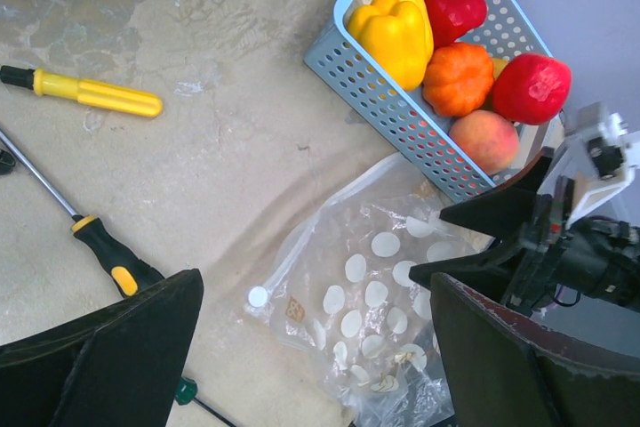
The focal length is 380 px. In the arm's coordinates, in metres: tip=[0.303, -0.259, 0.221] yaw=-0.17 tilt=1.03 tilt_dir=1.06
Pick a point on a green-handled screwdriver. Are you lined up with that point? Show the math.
Green-handled screwdriver: at (133, 275)
Spot straight below the gripper: (205, 263)
Offset right in the picture ≈ -0.056 m
Offset up in the picture ≈ -0.008 m
Picture right, in the arm's axes = (cos(yaw), sin(yaw)) = (cos(-0.17), sin(-0.17)) = (0.986, -0.169)
Picture up, in the arm's axes = (-sin(yaw), cos(yaw)) = (0.169, 0.986)
Move = offset right × picture right + offset up × picture up = -0.056 × (0.986, -0.169) + (-0.008) × (0.169, 0.986) = (-0.057, 0.002) m
Goal = tip + move = (0.303, -0.259) + (-0.057, 0.002) = (0.246, -0.257) m
Length of the move = √((-0.057)² + 0.002²) = 0.057 m
Lined up (within 0.02 m)? 0.057 ≥ 0.02, so no
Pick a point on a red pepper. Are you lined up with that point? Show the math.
Red pepper: at (452, 22)
Spot straight below the gripper: (205, 263)
Offset right in the picture ≈ 0.236 m
Offset up in the picture ≈ 0.258 m
Picture right, in the arm's axes = (cos(yaw), sin(yaw)) = (cos(-0.17), sin(-0.17)) = (0.986, -0.169)
Picture up, in the arm's axes = (-sin(yaw), cos(yaw)) = (0.169, 0.986)
Move = offset right × picture right + offset up × picture up = 0.236 × (0.986, -0.169) + 0.258 × (0.169, 0.986) = (0.276, 0.215) m
Goal = tip + move = (0.303, -0.259) + (0.276, 0.215) = (0.579, -0.044) m
Length of the move = √(0.276² + 0.215²) = 0.350 m
Lined up (within 0.02 m)? 0.350 ≥ 0.02, so no
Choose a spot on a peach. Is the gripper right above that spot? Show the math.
Peach: at (482, 132)
Spot straight below the gripper: (205, 263)
Offset right in the picture ≈ 0.289 m
Offset up in the picture ≈ 0.147 m
Picture right, in the arm's axes = (cos(yaw), sin(yaw)) = (cos(-0.17), sin(-0.17)) = (0.986, -0.169)
Picture up, in the arm's axes = (-sin(yaw), cos(yaw)) = (0.169, 0.986)
Move = offset right × picture right + offset up × picture up = 0.289 × (0.986, -0.169) + 0.147 × (0.169, 0.986) = (0.310, 0.096) m
Goal = tip + move = (0.303, -0.259) + (0.310, 0.096) = (0.613, -0.163) m
Length of the move = √(0.310² + 0.096²) = 0.325 m
Lined up (within 0.02 m)? 0.325 ≥ 0.02, so no
